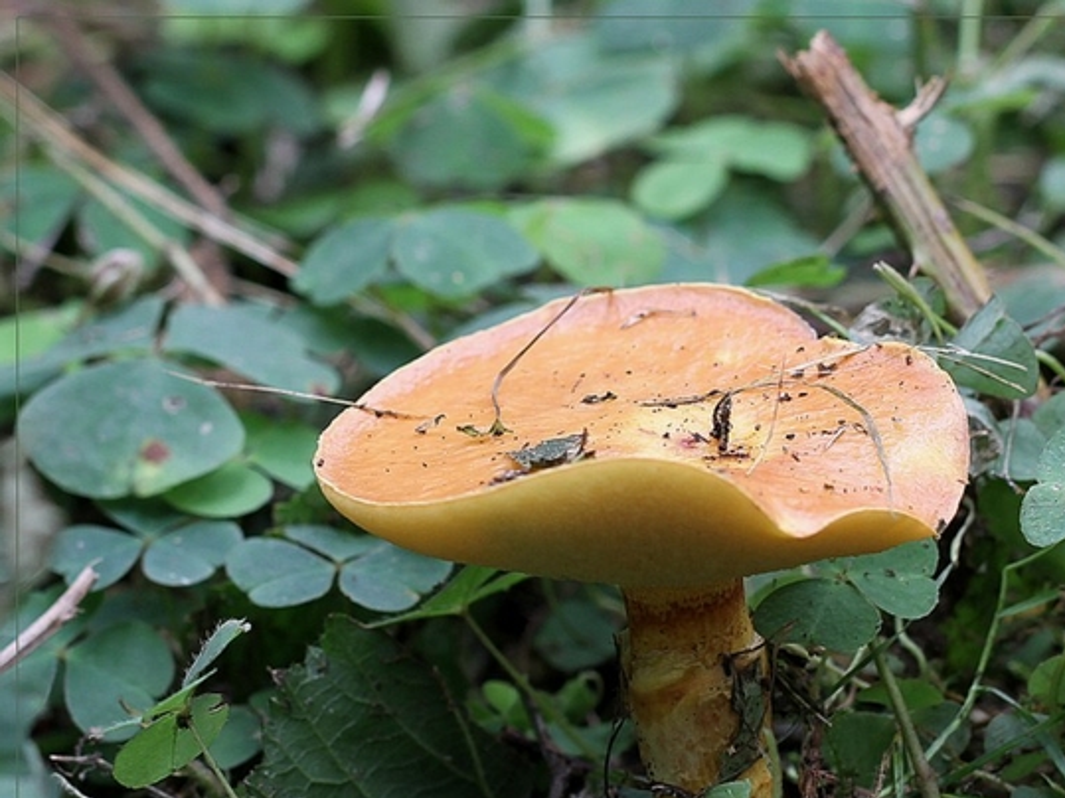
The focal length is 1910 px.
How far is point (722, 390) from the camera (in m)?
0.253
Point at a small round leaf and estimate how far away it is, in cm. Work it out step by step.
Location: (127, 429)
Edge pixels: (20, 431), (242, 429)
Apparent span = √((242 − 20)² + (431 − 429)²) = 222 px
Physical span ≈ 3.6 cm
Distance = focal length × physical span / apparent span = 1910 × 3.6 / 222 = 31.0 cm
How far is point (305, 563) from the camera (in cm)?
29.2
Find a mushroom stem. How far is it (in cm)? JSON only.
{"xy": [700, 710], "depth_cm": 25.1}
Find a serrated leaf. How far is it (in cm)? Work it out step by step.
Location: (374, 749)
Edge pixels: (265, 725), (528, 783)
Apparent span = √((528 − 265)² + (783 − 725)²) = 269 px
Physical span ≈ 3.9 cm
Distance = focal length × physical span / apparent span = 1910 × 3.9 / 269 = 27.7 cm
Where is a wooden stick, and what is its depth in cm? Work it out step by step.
Location: (894, 166)
Edge pixels: (813, 38), (979, 307)
Apparent span = √((979 − 813)² + (307 − 38)²) = 316 px
Physical span ≈ 5.1 cm
Distance = focal length × physical span / apparent span = 1910 × 5.1 / 316 = 30.8 cm
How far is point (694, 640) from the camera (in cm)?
24.9
